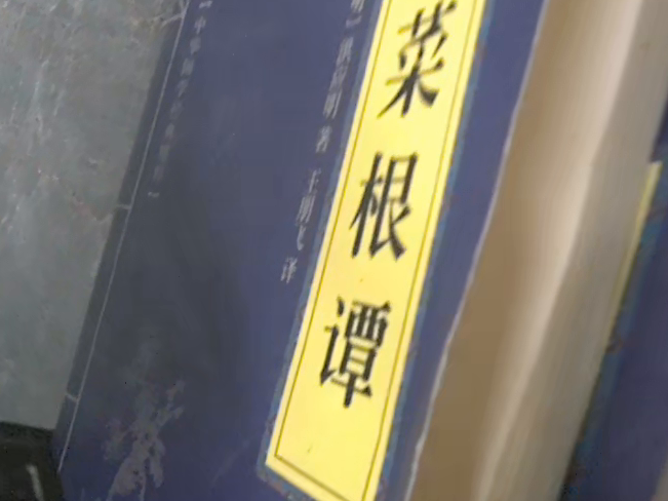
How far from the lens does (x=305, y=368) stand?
0.11m

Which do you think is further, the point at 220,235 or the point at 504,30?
the point at 220,235

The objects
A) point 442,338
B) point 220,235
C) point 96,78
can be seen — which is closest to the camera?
point 442,338

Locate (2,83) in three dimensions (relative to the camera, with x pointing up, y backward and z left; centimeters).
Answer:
(6.3, -29.0, 13.7)

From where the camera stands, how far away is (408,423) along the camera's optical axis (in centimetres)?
9.0

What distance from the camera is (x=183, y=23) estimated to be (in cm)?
18.8

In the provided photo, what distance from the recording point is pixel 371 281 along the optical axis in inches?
4.11

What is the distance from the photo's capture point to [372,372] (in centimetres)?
9.9

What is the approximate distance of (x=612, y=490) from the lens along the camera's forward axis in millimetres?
106

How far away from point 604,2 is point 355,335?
53mm

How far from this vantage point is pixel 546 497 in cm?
10.3

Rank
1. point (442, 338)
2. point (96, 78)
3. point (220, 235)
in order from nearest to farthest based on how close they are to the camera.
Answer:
point (442, 338) < point (220, 235) < point (96, 78)

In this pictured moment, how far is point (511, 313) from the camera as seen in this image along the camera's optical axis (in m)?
0.09

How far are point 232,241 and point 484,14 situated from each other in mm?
66

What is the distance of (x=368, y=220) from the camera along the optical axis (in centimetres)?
10.9

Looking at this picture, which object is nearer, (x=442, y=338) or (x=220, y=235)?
(x=442, y=338)

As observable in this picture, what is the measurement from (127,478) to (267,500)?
5.2cm

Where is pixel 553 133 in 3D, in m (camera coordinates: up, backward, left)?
(0.014, -0.092, -0.028)

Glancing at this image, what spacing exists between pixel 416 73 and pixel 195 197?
68 millimetres

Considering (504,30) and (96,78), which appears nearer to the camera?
(504,30)

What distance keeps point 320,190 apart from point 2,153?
20.1 centimetres

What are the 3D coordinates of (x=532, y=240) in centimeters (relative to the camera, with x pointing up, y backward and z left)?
(0.1, -9.1, -2.6)

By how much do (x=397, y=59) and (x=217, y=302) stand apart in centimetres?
5.8
